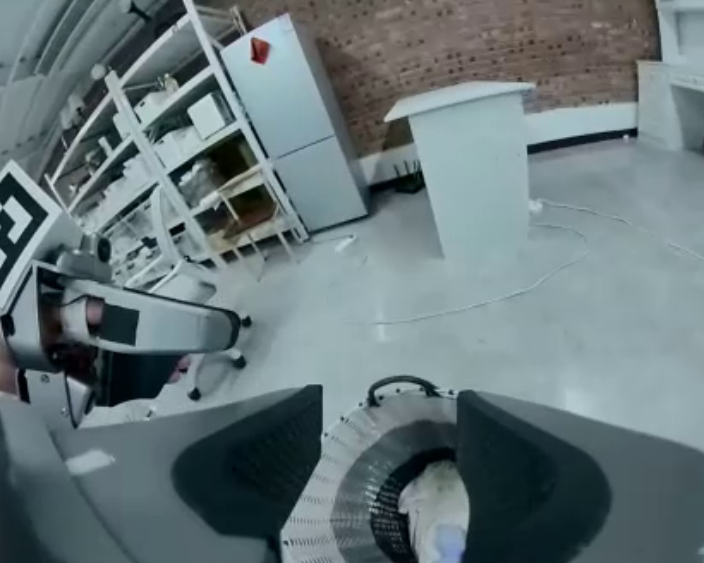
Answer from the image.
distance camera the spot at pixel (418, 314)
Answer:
Looking through the camera, the spot at pixel (418, 314) is about 106.0cm away.
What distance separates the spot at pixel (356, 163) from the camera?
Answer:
Along the camera's viewing axis, the spot at pixel (356, 163) is 195.7cm out.
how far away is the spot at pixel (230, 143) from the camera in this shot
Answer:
The spot at pixel (230, 143) has a depth from the camera of 195.0cm.
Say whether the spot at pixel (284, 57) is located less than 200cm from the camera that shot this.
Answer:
yes
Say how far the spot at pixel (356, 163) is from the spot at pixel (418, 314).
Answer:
distance from the spot at pixel (356, 163) to the spot at pixel (418, 314) is roughly 143.1cm
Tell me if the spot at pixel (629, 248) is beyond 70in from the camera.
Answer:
no
